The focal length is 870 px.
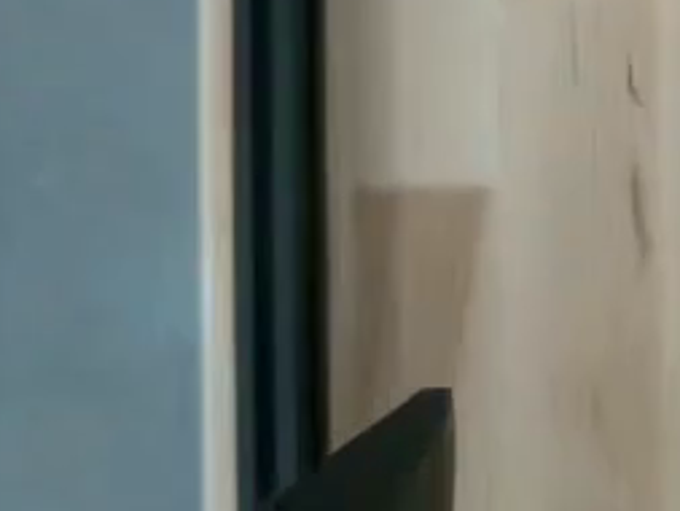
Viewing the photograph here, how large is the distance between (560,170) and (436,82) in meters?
0.044

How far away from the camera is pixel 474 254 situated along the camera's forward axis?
0.241 meters

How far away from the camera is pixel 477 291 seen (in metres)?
0.240

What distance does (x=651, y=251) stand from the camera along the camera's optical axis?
22.0cm

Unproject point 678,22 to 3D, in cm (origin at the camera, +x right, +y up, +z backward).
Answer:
(8.9, 6.2, -21.9)

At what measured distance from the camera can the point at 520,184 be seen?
0.236m

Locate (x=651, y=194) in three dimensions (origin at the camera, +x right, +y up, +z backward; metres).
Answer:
(0.082, 0.016, -0.221)

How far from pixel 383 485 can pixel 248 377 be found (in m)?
0.174

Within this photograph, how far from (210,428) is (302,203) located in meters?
0.071

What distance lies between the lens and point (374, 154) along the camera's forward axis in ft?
0.836

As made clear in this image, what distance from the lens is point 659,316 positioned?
219mm

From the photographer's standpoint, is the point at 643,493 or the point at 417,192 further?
the point at 417,192

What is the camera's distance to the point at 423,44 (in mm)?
250

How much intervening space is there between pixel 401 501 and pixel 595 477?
6.47 inches

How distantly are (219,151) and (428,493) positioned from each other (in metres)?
0.189

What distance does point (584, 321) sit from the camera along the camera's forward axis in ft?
0.746

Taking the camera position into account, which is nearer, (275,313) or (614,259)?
(614,259)

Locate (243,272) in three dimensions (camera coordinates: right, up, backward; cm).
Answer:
(-2.5, -0.5, -25.2)

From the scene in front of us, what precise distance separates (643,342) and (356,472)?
0.521 ft

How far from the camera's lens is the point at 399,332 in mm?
250
